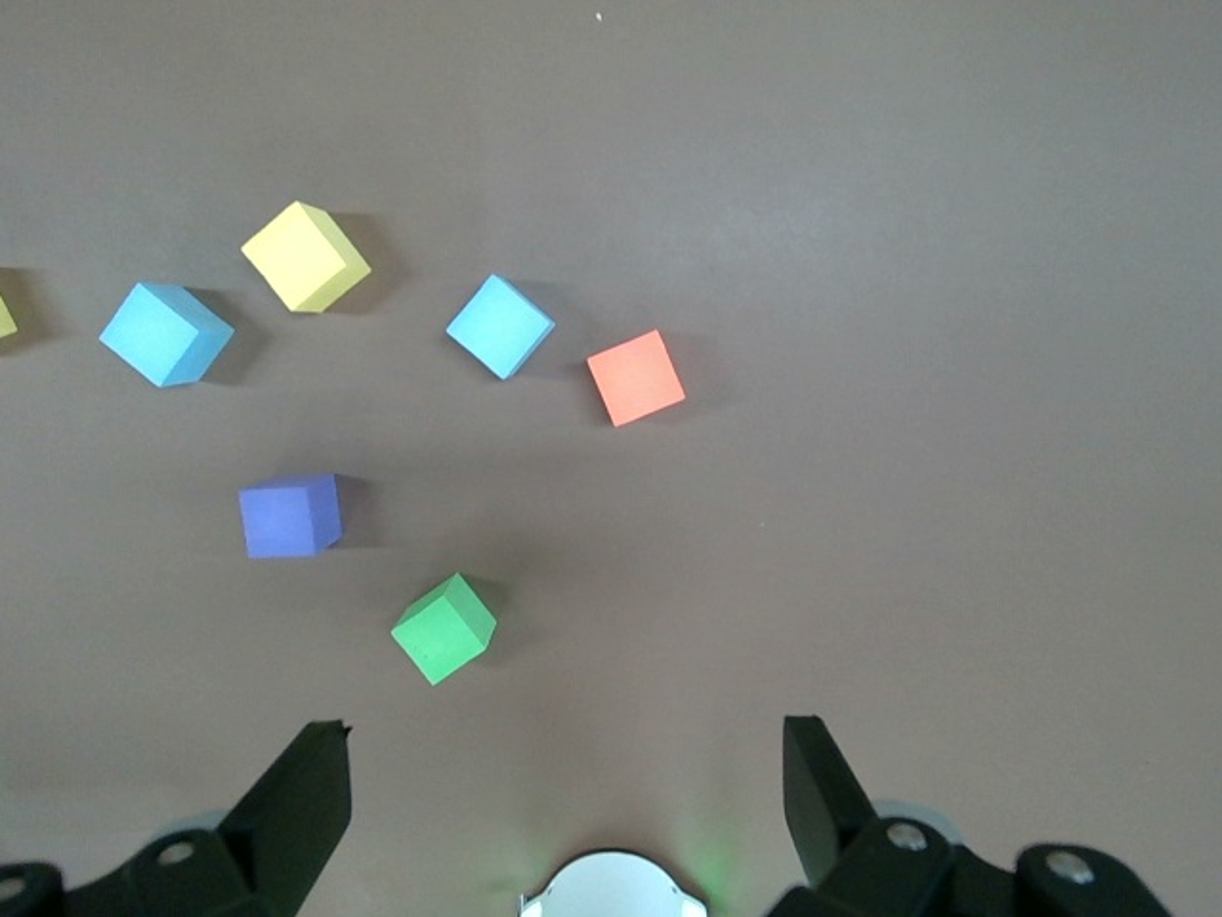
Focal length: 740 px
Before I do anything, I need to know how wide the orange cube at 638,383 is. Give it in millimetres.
62 mm

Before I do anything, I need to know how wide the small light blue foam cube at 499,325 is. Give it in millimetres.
62 mm

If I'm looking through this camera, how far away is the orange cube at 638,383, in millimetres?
600 mm

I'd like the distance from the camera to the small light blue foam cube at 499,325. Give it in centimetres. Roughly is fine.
59 cm

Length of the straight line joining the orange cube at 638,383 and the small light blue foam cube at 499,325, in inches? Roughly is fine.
5 in

